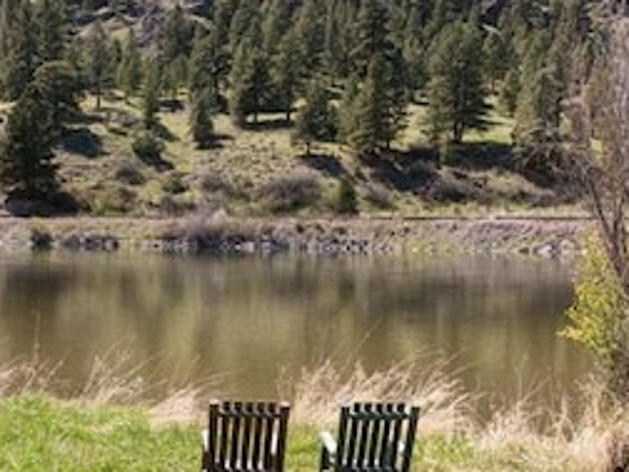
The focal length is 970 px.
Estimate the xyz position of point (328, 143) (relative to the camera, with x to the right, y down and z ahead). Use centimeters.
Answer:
(97, -750, 8019)

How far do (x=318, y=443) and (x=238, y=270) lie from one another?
37.3m

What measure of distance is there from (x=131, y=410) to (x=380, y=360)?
13006 millimetres

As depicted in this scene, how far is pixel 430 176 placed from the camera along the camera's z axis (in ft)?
253

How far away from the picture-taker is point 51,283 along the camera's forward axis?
129ft

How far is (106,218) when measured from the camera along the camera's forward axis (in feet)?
209

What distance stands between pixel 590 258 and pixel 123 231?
52.5m

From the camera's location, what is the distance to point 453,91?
260 ft

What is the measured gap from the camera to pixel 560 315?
34043 mm

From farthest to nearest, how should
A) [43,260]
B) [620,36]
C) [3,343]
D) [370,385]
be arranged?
[43,260], [3,343], [370,385], [620,36]

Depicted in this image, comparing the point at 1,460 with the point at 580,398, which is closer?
the point at 1,460

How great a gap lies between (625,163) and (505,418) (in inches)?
224

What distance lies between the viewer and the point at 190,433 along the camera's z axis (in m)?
11.0

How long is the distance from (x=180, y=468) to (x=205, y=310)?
2327 cm

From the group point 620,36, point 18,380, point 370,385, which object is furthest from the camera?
point 18,380

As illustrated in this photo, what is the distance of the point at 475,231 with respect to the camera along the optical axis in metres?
65.8

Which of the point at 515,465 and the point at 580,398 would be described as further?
the point at 580,398

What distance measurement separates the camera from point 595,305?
10.9m

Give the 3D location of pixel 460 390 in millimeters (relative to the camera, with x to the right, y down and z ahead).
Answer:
(2971, 3208, 20221)

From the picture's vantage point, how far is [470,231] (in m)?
65.8

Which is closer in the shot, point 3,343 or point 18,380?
point 18,380

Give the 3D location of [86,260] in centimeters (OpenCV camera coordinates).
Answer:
(-1222, 133, 5063)

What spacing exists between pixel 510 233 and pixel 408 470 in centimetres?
5777
